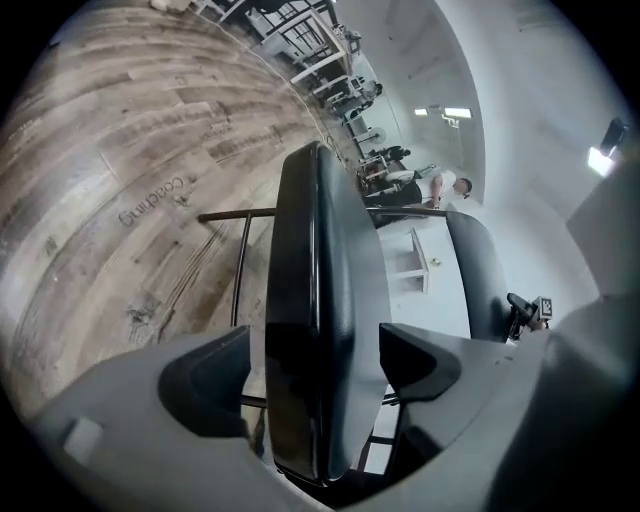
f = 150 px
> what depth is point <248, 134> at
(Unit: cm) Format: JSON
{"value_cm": 58.9}
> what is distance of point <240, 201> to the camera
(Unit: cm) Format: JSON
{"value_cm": 51.7}
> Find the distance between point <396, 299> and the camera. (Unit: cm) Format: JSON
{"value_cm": 211.4}
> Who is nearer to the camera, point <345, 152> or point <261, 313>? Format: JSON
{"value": "point <261, 313>"}
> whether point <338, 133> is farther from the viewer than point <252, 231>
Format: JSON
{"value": true}
